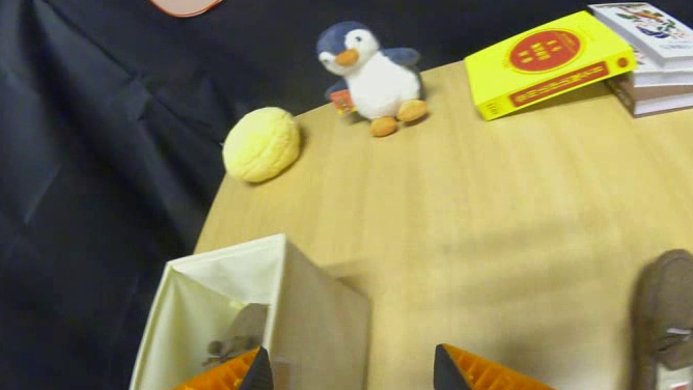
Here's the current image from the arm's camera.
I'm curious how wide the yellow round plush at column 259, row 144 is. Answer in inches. approx. 6.0 inches
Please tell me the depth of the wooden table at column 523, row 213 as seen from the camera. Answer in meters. approx. 0.349 meters
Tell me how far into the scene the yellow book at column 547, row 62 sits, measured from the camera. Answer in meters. approx. 0.373 meters
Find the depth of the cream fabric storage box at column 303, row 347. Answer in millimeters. approx. 240 millimeters
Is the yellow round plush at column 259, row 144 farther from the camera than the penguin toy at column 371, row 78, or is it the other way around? the yellow round plush
